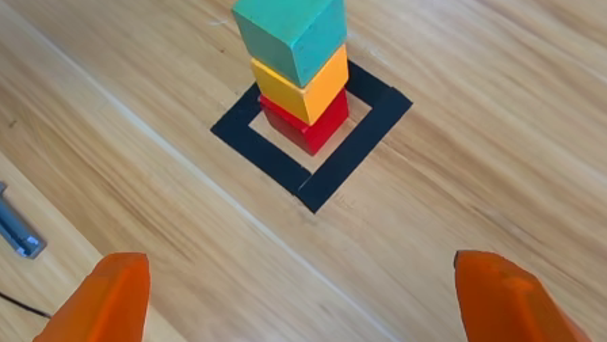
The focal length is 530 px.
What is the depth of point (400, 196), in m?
0.349
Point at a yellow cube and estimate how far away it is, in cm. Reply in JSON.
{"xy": [306, 103], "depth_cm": 30.4}
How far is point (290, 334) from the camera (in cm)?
34.1
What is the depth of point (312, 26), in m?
0.257
